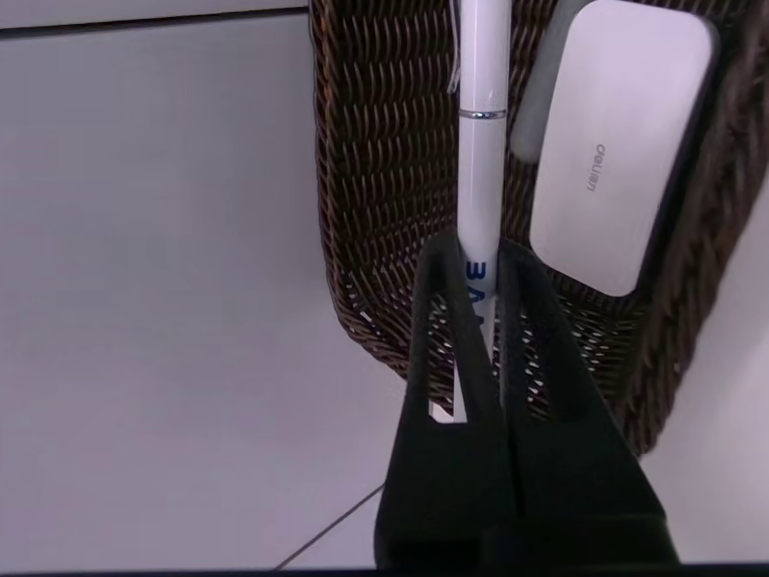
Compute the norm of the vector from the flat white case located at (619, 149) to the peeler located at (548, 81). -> ~4.8 cm.
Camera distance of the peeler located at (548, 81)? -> ~25.1 cm.
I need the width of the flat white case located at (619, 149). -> ~5.9 cm.
